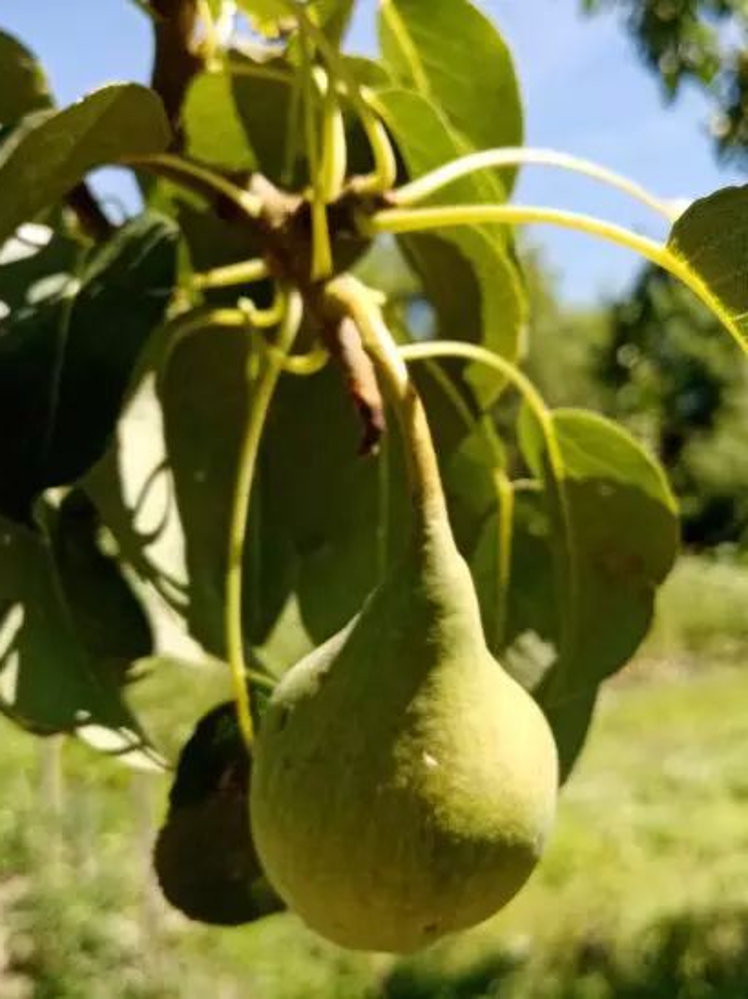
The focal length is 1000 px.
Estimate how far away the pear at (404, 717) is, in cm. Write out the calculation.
Opposite edges: (429, 537), (429, 944)
Real size: about 5.0 cm
Apparent size = 944 - 537 = 407 px
Depth = focal length * real size / apparent size = 1000 * 5.0 / 407 = 12.3 cm
